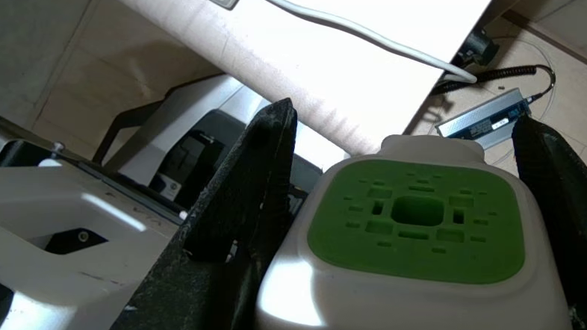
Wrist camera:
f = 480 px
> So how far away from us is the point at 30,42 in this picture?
1.232 m
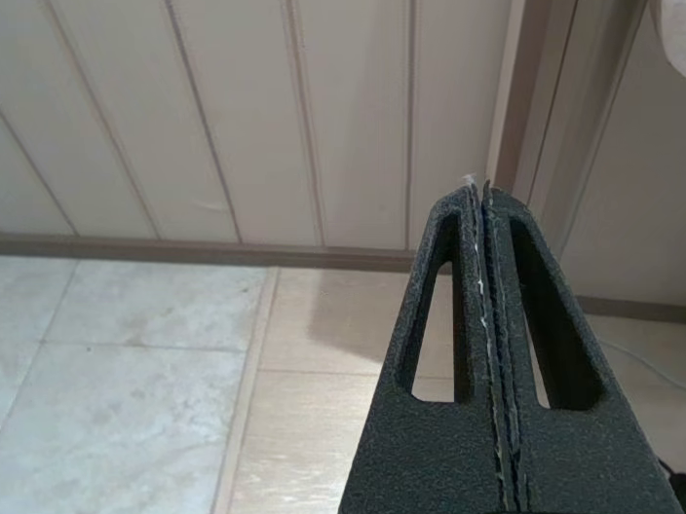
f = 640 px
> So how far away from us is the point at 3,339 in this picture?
1.028 m
